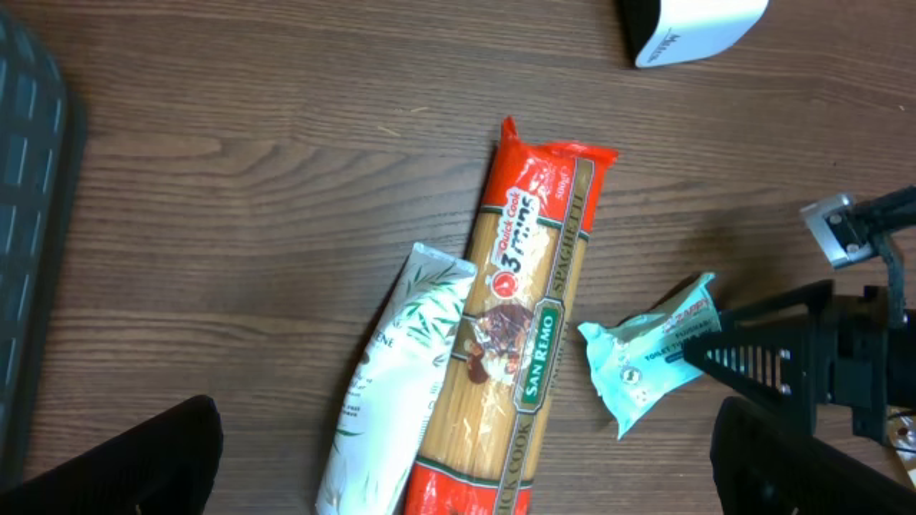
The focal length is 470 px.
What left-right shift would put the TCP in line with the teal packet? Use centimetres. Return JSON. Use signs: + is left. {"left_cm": -12.1}
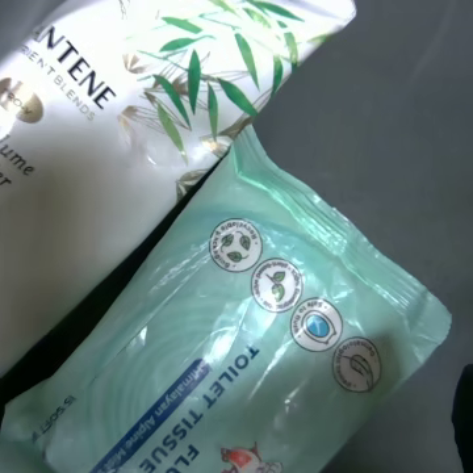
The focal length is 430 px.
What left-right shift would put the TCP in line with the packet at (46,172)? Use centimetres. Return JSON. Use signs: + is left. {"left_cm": 4.1}
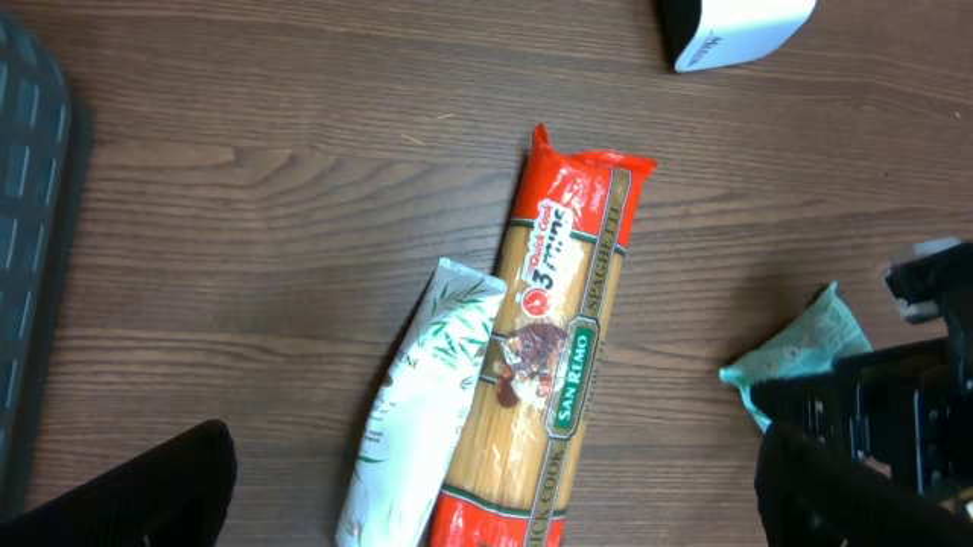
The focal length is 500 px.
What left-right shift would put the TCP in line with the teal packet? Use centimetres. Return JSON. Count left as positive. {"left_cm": -24.3}
